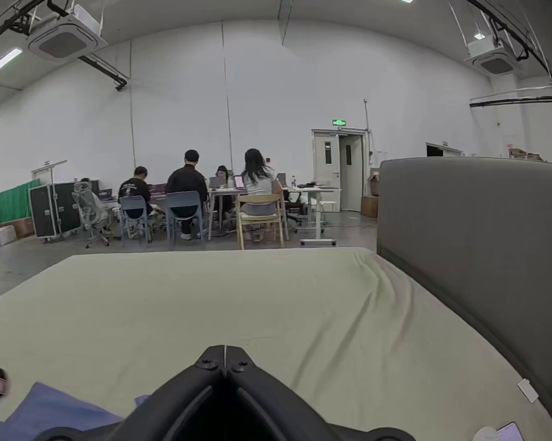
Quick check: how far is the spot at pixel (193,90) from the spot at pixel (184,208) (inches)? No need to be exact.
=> 161 in
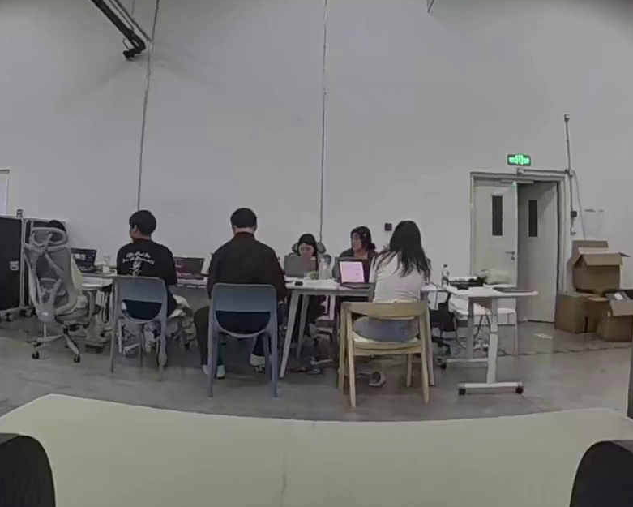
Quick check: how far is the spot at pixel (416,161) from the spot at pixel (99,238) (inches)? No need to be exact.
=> 181 in
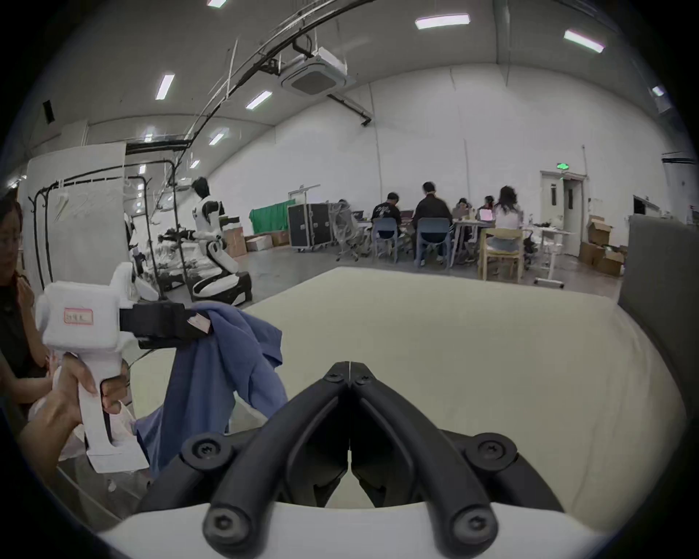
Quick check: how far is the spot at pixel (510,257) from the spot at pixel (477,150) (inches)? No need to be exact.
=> 150 in
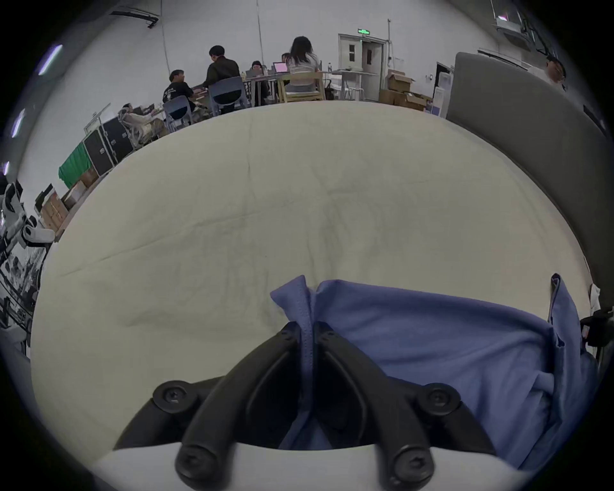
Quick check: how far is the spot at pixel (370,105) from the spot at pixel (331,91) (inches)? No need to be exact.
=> 151 in
